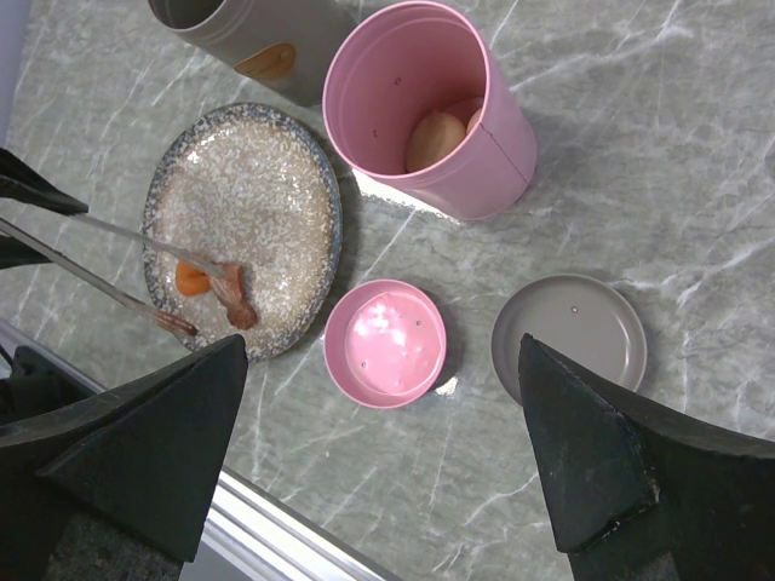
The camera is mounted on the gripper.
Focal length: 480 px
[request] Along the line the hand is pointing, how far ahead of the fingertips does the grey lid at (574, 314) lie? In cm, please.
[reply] 14.3 cm
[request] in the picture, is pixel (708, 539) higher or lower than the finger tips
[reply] Lower
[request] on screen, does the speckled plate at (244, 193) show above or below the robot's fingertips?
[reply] Above
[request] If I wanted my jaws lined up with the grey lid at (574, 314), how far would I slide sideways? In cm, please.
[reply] 14.4 cm right
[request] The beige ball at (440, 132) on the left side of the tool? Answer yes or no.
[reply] No
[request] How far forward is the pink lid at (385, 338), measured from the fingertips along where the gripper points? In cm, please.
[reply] 16.3 cm
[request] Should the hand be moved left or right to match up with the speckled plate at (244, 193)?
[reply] Left
